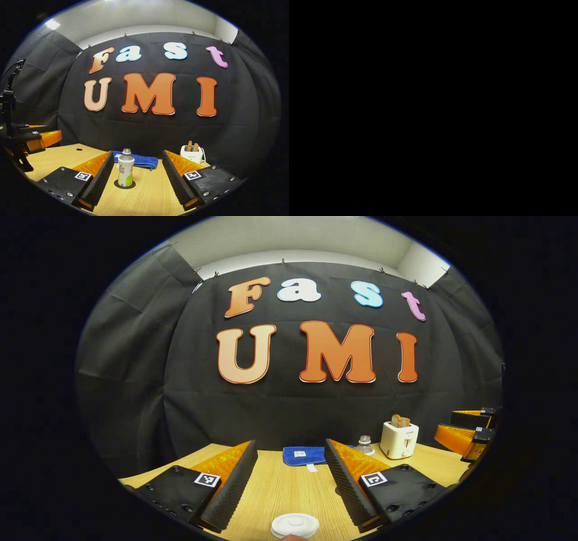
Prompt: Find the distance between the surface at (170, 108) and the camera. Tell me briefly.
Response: Around 22.5 in.

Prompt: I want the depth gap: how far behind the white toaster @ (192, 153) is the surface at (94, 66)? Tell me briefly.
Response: 17.4 in, approximately.

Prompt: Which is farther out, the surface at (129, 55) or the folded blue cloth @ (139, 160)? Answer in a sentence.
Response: The surface at (129, 55), it's more distant.

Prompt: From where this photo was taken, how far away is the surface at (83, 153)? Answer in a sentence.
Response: It's 22.7 in away.

